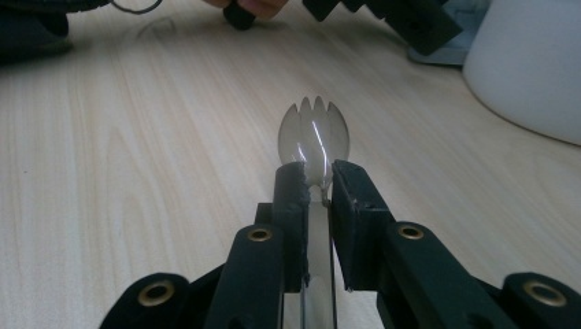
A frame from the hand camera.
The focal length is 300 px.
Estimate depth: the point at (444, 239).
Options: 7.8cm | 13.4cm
13.4cm
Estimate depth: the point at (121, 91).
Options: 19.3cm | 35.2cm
19.3cm
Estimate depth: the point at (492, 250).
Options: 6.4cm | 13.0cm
13.0cm
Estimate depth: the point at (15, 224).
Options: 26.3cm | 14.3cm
14.3cm
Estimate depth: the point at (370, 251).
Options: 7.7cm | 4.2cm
7.7cm
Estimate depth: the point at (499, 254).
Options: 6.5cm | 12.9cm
12.9cm
